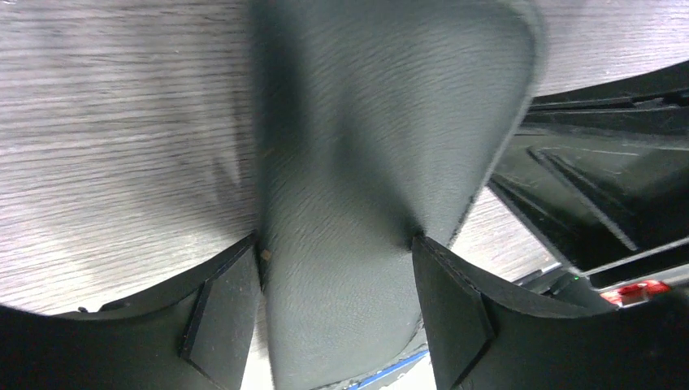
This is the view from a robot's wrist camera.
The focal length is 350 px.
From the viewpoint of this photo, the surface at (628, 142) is 10 centimeters away.
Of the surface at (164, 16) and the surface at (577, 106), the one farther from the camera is the surface at (577, 106).
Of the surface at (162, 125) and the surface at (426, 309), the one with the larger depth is the surface at (426, 309).
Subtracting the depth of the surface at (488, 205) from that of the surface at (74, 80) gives -15 centimeters.
